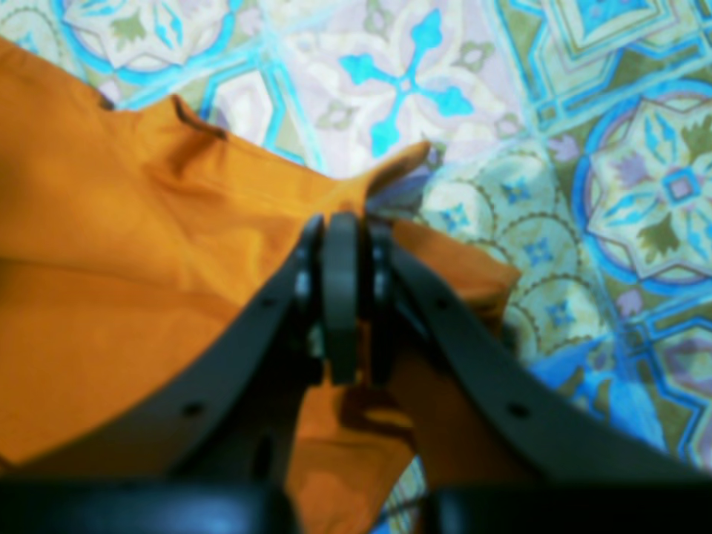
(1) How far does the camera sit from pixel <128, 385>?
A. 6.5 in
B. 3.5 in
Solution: A
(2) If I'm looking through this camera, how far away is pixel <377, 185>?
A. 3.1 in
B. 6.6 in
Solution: B
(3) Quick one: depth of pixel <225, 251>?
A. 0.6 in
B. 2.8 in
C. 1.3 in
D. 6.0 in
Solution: D
